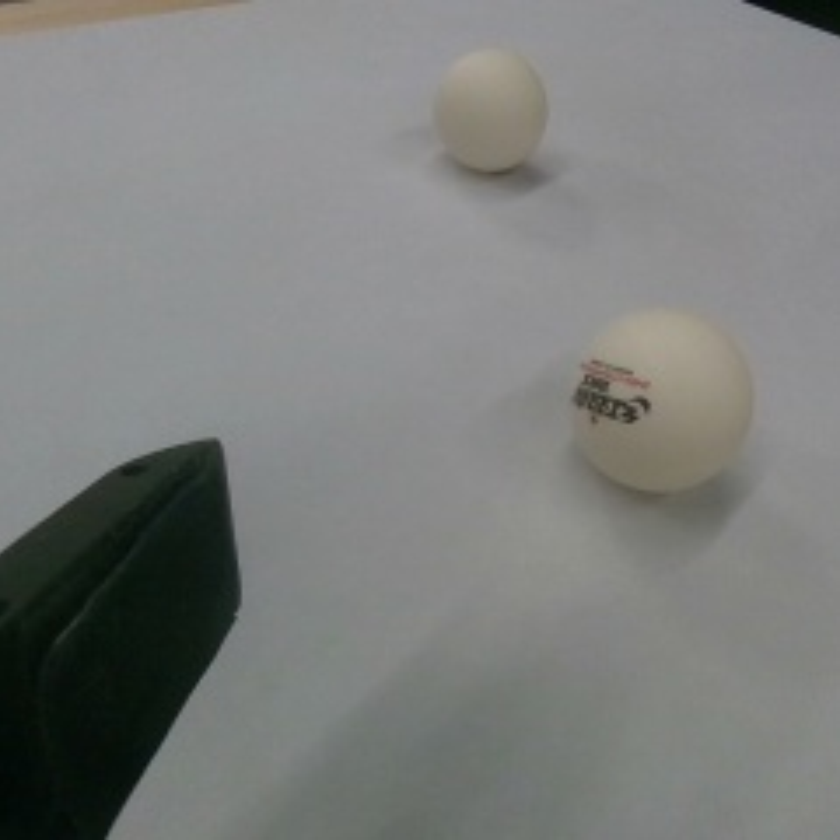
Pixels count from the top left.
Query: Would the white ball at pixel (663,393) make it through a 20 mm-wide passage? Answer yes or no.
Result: no
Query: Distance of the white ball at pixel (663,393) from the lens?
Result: I'd say 15.0 cm.
